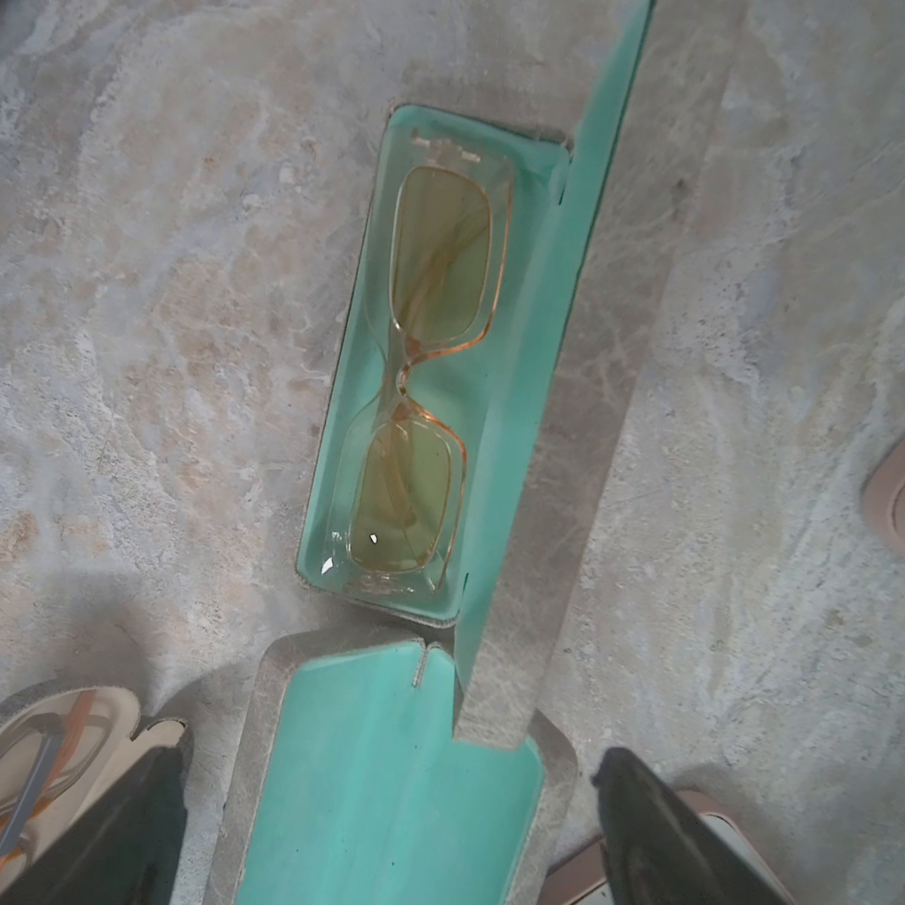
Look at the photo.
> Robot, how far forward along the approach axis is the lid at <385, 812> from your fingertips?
approximately 2.7 inches
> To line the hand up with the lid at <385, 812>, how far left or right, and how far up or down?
0.1 inches to the left; 5.0 inches down
